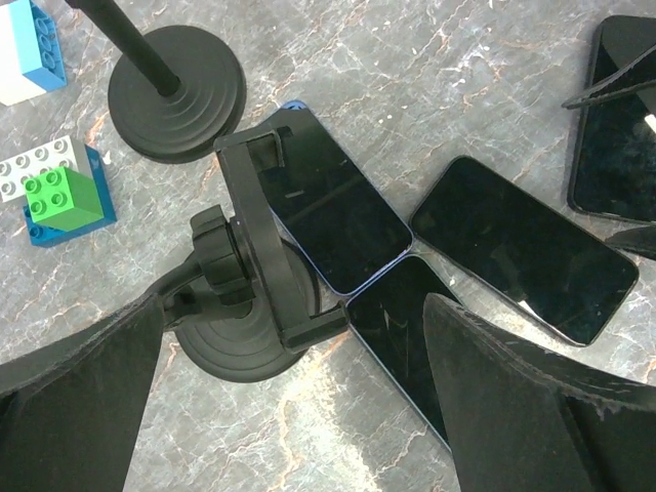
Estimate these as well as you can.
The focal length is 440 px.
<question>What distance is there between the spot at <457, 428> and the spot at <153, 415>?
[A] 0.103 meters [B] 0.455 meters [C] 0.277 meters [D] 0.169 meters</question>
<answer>C</answer>
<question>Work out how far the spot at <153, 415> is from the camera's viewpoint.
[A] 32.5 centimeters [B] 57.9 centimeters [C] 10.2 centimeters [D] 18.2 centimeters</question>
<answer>A</answer>
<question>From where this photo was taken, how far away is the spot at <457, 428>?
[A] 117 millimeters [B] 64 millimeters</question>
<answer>A</answer>
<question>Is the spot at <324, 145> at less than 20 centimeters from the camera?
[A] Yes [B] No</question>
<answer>B</answer>
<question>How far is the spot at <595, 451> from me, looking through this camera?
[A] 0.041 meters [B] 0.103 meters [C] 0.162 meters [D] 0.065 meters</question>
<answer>D</answer>
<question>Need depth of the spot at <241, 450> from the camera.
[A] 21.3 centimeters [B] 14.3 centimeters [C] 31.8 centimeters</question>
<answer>C</answer>
